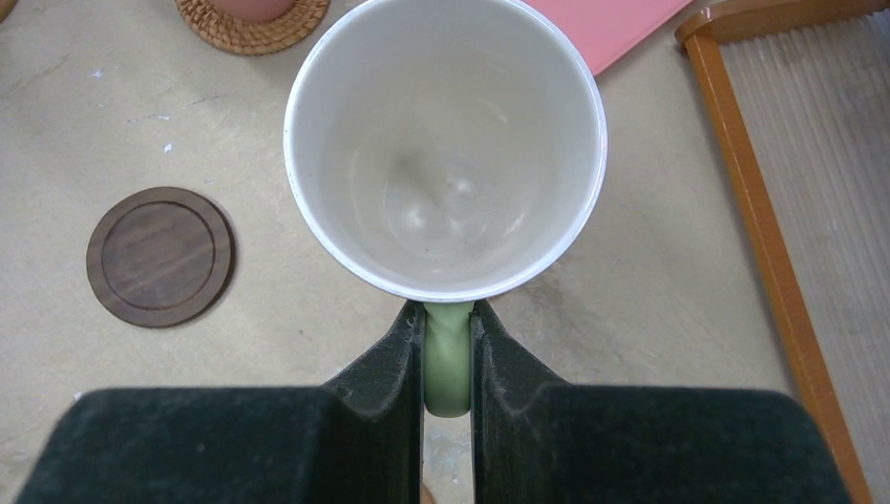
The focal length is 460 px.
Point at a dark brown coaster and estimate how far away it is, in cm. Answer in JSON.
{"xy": [162, 242], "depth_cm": 28.7}
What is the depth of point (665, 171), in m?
0.323
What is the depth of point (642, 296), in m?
0.309
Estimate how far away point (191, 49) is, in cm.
31.1
